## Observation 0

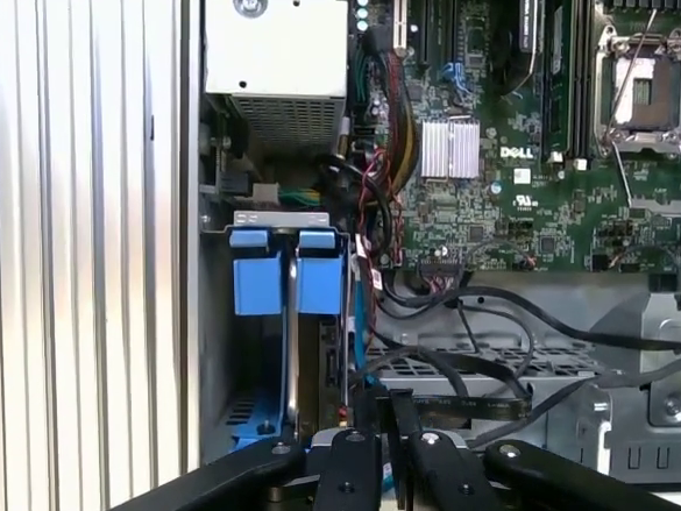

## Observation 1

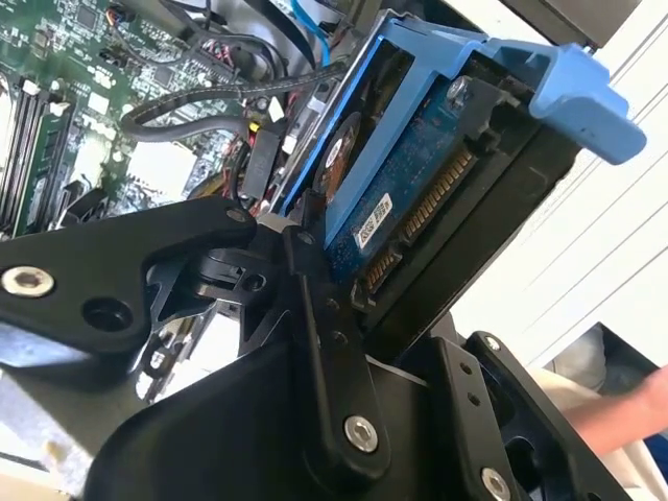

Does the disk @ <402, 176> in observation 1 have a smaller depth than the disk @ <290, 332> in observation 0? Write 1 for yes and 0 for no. 1
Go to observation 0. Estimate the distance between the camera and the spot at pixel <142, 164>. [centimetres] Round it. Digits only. 36
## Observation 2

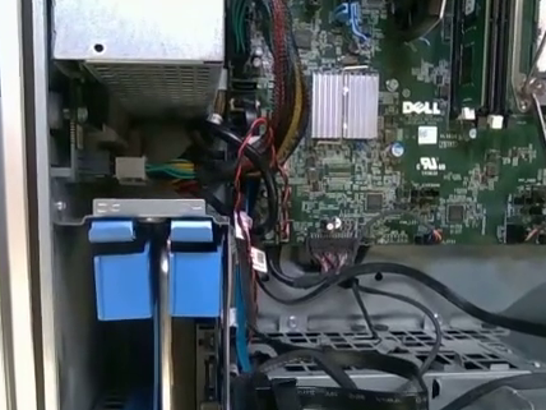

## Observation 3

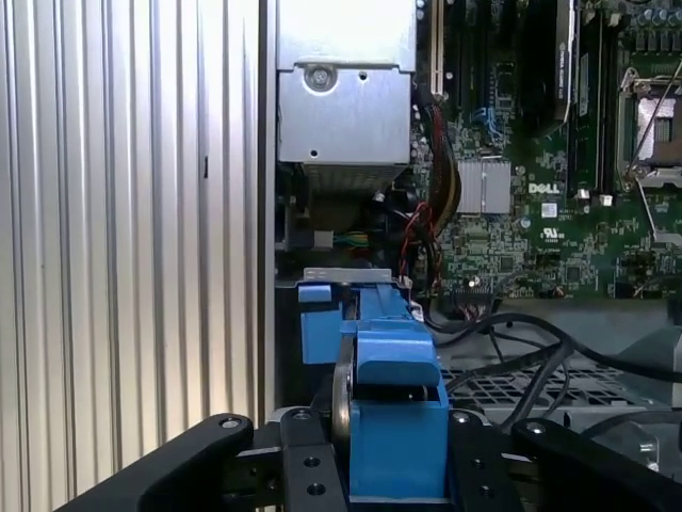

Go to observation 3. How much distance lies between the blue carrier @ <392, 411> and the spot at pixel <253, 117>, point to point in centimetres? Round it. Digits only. 32
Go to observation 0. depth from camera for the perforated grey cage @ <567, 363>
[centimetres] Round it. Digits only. 32
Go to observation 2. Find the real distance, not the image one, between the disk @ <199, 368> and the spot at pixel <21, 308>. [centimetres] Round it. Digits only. 19
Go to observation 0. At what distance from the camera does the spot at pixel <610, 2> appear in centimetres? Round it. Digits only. 36
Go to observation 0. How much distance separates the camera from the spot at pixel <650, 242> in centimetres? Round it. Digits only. 37
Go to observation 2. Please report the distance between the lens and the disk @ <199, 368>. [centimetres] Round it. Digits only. 21
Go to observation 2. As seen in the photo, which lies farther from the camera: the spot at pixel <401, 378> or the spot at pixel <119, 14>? spot at pixel <401, 378>
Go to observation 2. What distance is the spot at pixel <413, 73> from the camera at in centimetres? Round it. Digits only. 36
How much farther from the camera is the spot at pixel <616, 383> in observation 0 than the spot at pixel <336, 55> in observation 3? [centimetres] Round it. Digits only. 5
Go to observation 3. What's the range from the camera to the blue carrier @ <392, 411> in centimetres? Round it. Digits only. 10
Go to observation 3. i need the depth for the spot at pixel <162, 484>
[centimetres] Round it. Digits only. 8
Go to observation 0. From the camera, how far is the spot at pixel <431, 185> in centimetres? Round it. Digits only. 36
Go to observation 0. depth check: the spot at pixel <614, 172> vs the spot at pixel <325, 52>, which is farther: spot at pixel <614, 172>
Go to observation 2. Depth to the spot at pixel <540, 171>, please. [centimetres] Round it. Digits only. 38
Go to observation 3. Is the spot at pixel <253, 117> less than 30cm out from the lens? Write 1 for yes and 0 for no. 0
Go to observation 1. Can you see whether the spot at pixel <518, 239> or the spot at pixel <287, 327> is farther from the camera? spot at pixel <518, 239>
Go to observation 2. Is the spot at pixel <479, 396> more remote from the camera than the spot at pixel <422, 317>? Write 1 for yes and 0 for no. 0
